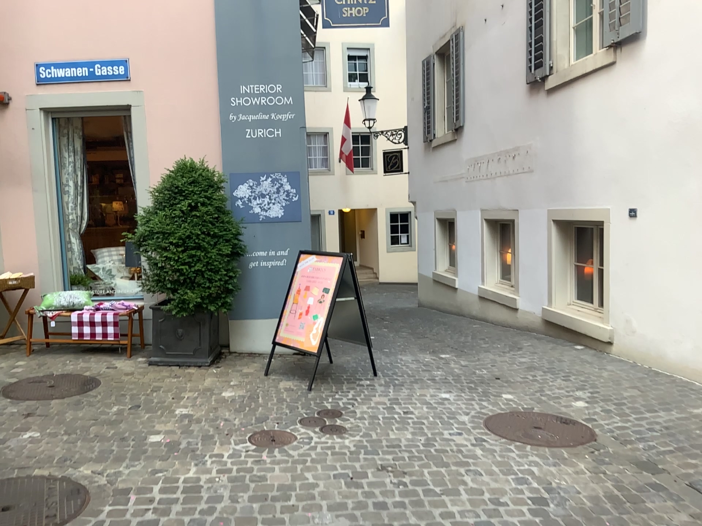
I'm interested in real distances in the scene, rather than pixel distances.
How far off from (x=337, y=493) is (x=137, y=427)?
154 centimetres

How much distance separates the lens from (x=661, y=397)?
4.39 metres

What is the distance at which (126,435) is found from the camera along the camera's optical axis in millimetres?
3600

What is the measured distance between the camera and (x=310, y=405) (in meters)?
4.28

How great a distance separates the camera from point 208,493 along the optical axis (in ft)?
9.39

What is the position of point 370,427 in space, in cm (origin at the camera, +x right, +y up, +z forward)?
(17, -108, 386)

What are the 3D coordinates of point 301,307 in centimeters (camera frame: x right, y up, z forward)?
(-37, -37, 498)

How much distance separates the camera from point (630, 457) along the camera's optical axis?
341 cm

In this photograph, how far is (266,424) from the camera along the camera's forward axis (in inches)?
152

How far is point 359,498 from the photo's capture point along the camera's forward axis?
2.84 meters

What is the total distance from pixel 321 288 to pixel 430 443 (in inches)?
67.6

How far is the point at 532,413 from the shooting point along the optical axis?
13.8 feet

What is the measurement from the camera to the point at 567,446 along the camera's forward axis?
3598 millimetres

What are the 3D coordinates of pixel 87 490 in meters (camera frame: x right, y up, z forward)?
(-1.26, -1.12, 2.87)
